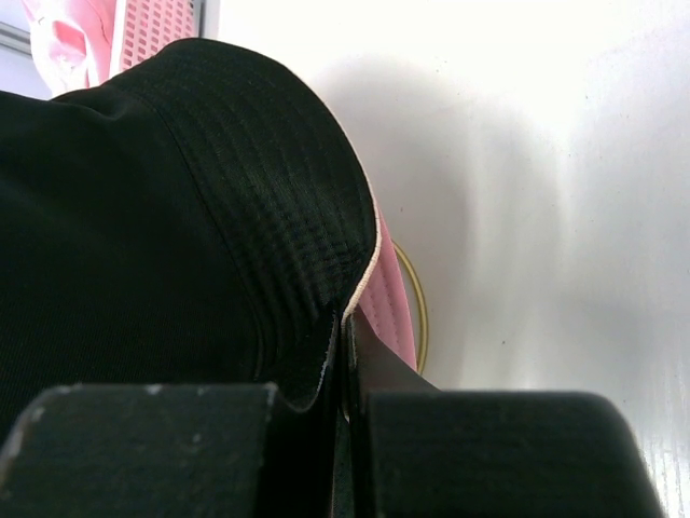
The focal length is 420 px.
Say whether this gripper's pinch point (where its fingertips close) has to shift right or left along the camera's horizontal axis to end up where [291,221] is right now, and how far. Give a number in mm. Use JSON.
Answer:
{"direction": "left", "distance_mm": 21}

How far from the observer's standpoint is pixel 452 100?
24.8 centimetres

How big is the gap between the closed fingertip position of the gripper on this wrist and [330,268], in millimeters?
18

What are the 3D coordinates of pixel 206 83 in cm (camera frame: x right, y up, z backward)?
(-6.1, 7.6, -17.8)

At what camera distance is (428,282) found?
0.812ft

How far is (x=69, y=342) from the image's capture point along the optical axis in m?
0.138

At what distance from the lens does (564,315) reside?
193mm

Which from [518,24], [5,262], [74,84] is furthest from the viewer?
[74,84]

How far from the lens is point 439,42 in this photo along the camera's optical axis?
259 mm

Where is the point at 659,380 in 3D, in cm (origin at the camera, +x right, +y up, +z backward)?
(12.2, -4.7, -16.5)

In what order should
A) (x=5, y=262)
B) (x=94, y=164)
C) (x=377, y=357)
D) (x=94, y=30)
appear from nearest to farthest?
(x=377, y=357), (x=5, y=262), (x=94, y=164), (x=94, y=30)

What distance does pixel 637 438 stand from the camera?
0.168 metres

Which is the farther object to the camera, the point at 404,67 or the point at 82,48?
the point at 82,48

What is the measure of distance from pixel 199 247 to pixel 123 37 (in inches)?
14.53

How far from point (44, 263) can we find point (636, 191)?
230 mm

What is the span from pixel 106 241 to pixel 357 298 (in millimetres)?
99

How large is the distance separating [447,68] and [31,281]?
23.5 cm

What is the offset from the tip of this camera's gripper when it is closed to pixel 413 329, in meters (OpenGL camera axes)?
(0.039, -0.023, -0.102)

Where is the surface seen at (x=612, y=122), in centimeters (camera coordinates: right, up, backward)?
(11.7, 6.2, -18.6)

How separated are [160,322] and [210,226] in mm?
42

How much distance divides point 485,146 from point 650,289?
107 millimetres

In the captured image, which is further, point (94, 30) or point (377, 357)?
point (94, 30)

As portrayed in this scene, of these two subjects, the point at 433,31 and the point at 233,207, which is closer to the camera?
the point at 233,207

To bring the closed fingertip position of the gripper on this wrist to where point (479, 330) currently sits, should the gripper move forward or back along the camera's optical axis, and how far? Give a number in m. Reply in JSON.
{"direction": "forward", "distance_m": 0.072}

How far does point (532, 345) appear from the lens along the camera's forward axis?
0.662 feet

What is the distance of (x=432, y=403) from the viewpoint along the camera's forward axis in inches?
1.34

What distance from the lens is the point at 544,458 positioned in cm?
3.1
